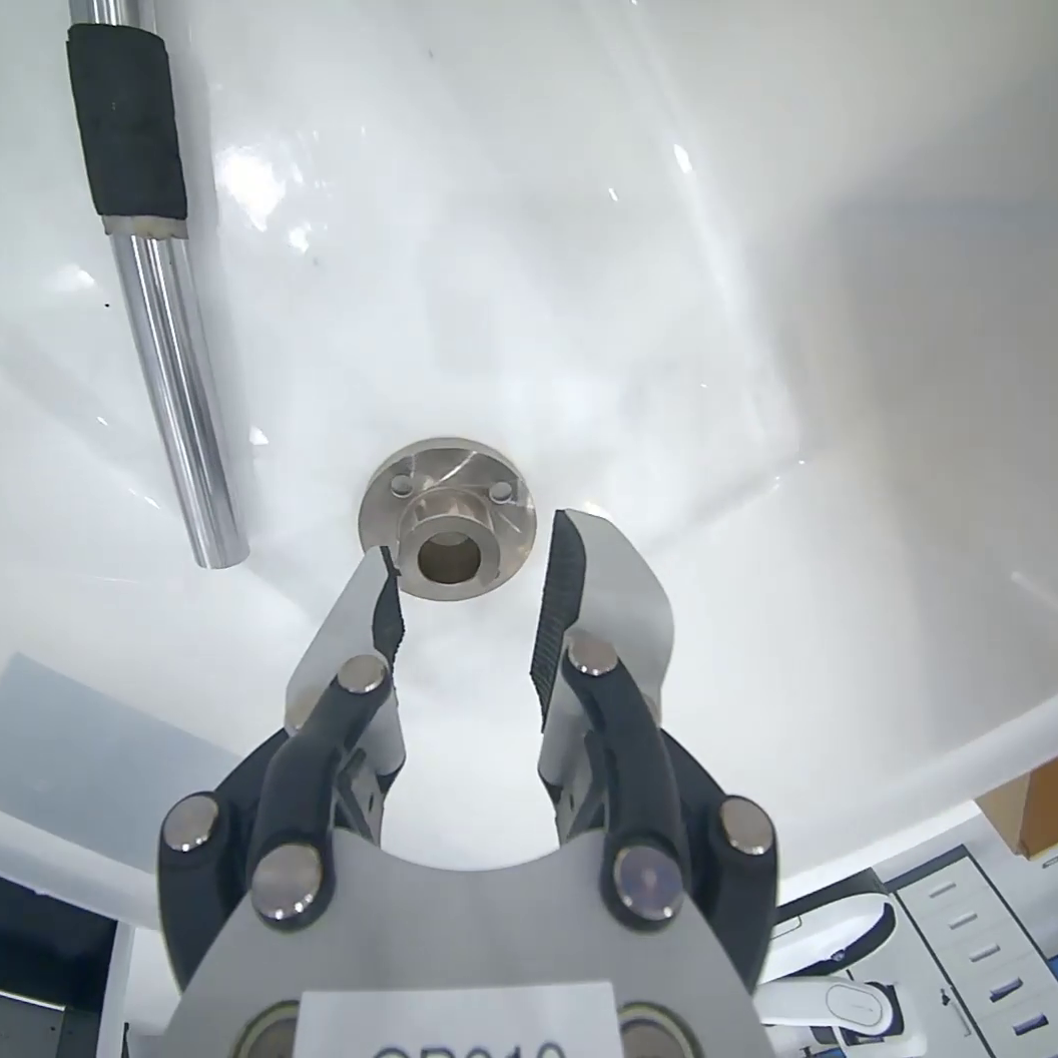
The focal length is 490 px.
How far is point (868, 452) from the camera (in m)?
0.17
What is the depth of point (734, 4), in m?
0.10
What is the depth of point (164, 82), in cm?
10.0
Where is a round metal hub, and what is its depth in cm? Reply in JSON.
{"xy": [452, 508], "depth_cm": 15.8}
